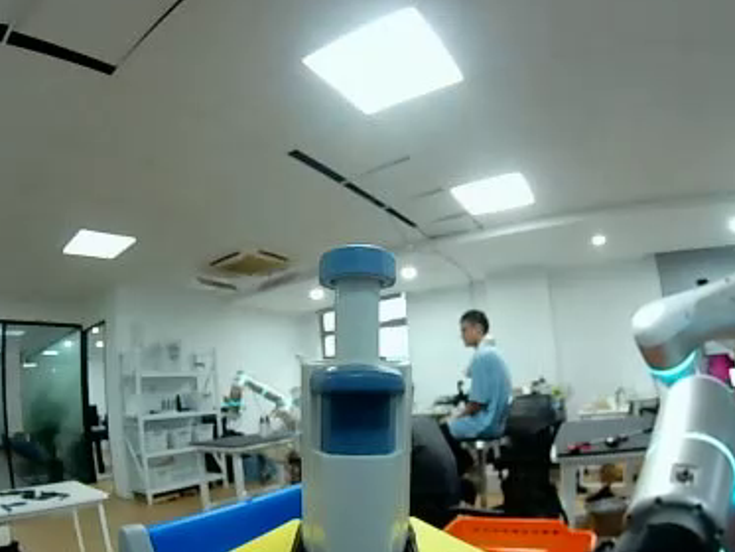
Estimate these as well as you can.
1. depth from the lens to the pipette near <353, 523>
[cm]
6.9 centimetres
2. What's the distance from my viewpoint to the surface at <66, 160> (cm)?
209.8 centimetres
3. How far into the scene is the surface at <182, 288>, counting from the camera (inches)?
199.4 inches
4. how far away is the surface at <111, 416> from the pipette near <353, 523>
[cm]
525.9 centimetres
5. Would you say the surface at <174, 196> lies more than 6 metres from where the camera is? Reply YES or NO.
NO
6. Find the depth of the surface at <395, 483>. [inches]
2.9 inches
